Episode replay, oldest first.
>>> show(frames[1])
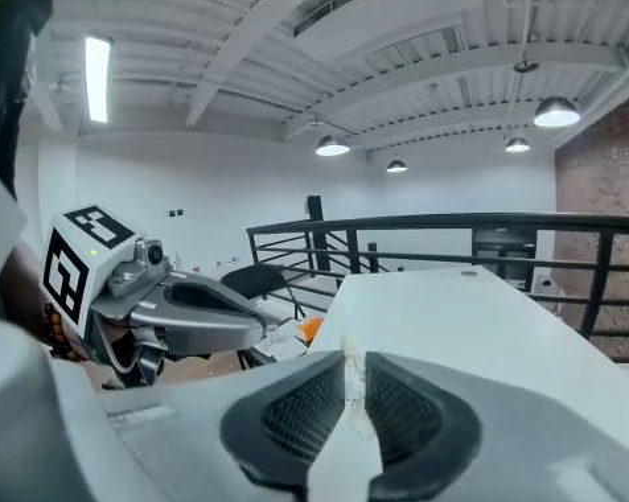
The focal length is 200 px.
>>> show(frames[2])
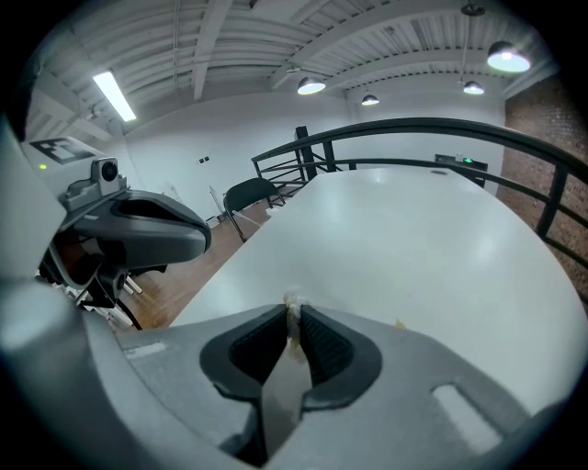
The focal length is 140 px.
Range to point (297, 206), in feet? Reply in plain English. The range from the camera to point (297, 206) is 1.2 ft.
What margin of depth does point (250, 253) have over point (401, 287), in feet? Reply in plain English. Seen from the camera, point (250, 253) lies further off than point (401, 287) by about 0.4 ft.
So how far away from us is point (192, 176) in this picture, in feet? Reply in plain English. From the viewpoint of this photo, point (192, 176) is 7.6 ft away.
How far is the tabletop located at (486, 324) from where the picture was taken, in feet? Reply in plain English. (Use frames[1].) The depth of the tabletop located at (486, 324) is 1.1 ft.
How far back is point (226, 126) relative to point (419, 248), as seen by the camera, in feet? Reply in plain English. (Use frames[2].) With point (419, 248) set to zero depth, point (226, 126) sits at 7.1 ft.
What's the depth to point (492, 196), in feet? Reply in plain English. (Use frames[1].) Point (492, 196) has a depth from the camera of 12.4 ft.
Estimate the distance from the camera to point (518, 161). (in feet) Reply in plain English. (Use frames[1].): By my estimate, point (518, 161) is 10.2 ft from the camera.
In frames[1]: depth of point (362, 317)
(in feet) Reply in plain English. Point (362, 317) sits 1.7 ft from the camera.
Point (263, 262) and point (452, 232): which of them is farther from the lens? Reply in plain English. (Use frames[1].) In terms of distance to the camera, between point (263, 262) and point (452, 232) the larger belongs to point (452, 232).
